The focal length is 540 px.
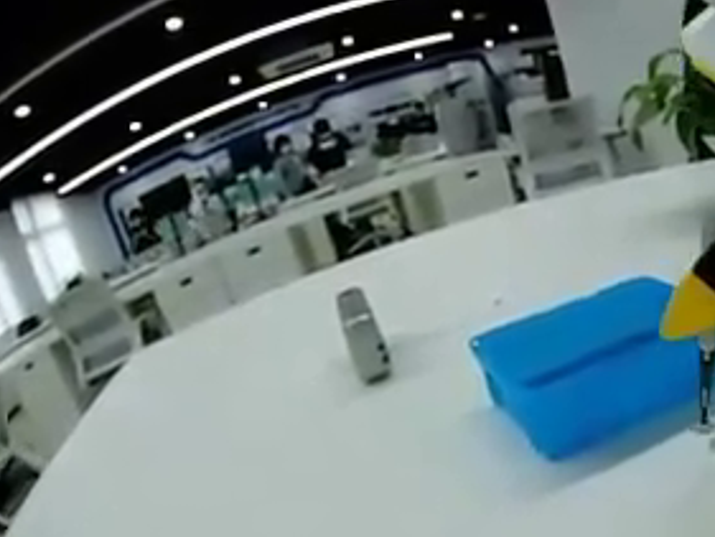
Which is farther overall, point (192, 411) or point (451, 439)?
point (192, 411)

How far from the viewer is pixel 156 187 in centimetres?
566.4

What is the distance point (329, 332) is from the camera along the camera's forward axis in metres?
0.717

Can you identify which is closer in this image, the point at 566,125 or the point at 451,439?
the point at 451,439

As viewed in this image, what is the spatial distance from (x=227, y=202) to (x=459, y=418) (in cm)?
547.3

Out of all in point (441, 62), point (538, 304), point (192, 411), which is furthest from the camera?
point (441, 62)

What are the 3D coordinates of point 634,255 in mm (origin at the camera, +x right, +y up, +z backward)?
(343, 28, -613)

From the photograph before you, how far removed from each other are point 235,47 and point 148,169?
175.1 cm

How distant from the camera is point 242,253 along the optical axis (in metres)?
2.771

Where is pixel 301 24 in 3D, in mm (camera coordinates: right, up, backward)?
(-630, 2316, -4706)

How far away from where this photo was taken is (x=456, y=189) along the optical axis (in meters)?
2.802

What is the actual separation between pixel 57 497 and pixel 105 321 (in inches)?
95.92

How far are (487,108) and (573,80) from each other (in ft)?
2.483

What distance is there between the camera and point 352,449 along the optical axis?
41.0 cm

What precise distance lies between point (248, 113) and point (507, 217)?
16.192ft

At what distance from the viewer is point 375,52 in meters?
5.266

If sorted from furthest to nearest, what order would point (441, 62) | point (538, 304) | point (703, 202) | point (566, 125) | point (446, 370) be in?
1. point (441, 62)
2. point (566, 125)
3. point (703, 202)
4. point (538, 304)
5. point (446, 370)

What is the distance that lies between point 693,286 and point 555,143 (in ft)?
9.442

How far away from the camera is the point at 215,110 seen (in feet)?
17.933

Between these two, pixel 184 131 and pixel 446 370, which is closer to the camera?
pixel 446 370

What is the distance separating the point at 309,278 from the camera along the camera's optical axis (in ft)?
3.675

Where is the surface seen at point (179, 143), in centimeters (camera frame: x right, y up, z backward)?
(-198.0, 142.5, -559.9)

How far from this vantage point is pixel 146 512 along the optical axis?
17.10 inches
